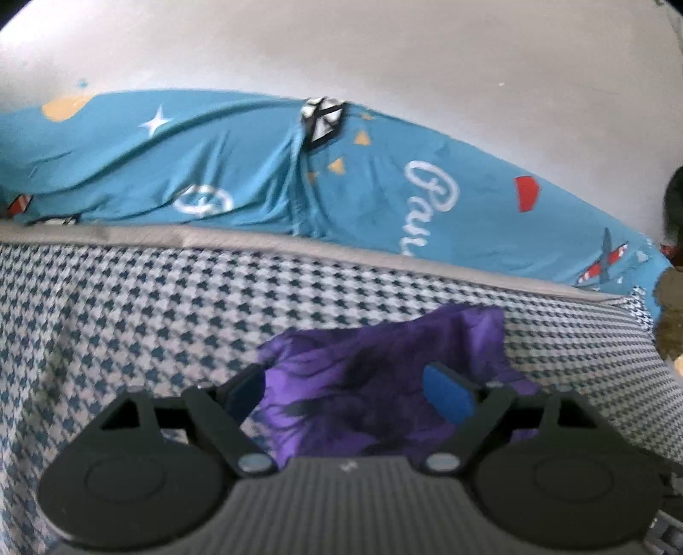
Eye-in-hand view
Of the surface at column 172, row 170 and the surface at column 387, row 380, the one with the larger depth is the surface at column 172, row 170.
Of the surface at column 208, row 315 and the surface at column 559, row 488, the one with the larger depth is the surface at column 208, row 315.
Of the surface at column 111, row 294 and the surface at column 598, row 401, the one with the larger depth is the surface at column 598, row 401.
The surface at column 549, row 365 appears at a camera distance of 0.311 m.
